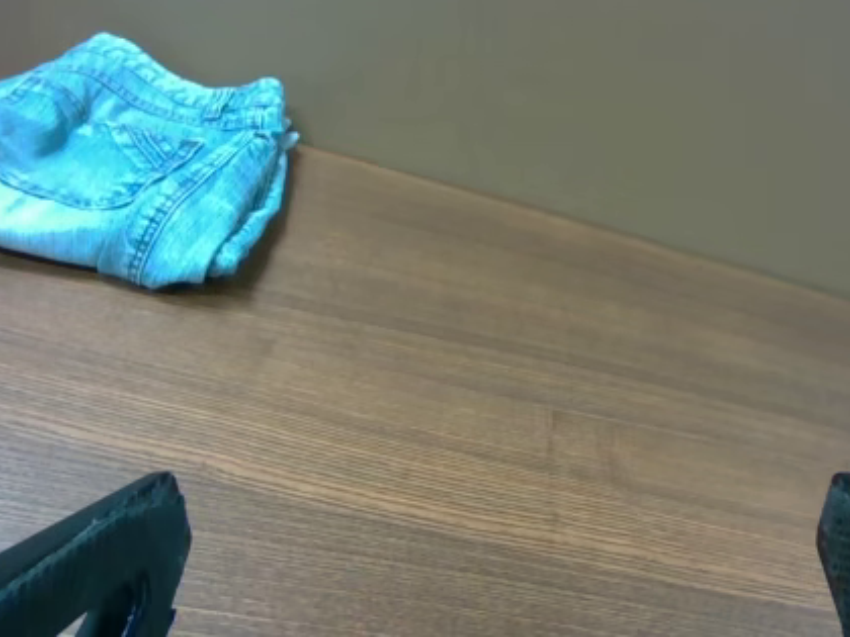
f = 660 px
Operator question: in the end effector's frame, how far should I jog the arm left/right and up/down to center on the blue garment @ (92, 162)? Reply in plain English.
The in-plane displacement from the gripper axis to the blue garment @ (92, 162) amounts to 269mm to the left and 48mm down.
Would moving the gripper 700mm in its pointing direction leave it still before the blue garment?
No
